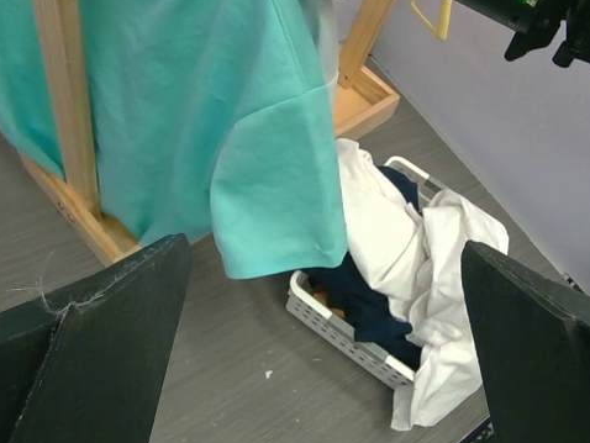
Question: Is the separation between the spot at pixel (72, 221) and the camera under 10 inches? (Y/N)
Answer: N

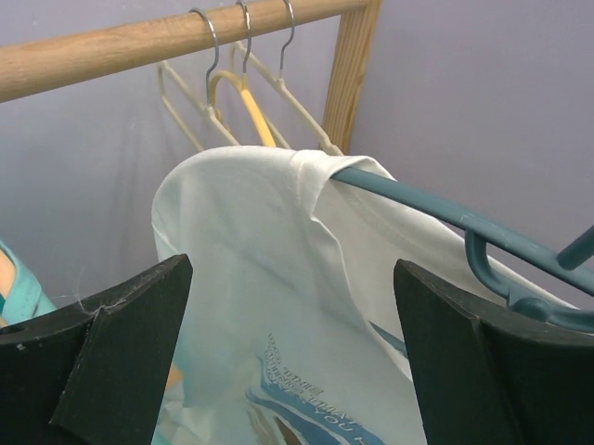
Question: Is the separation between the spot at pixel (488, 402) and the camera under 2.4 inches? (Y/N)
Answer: N

